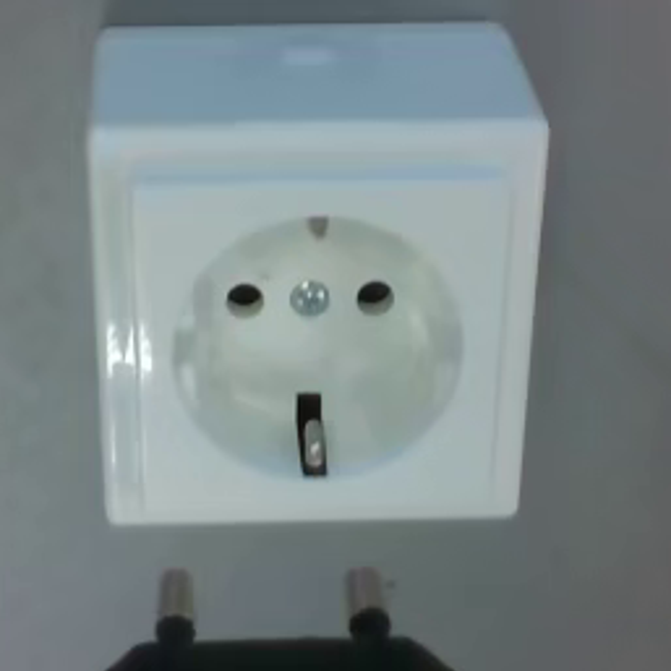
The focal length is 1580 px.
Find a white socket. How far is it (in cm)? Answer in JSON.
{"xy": [319, 194], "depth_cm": 20.5}
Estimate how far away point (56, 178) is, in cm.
25.7
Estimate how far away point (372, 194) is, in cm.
20.5
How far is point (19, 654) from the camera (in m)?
0.299
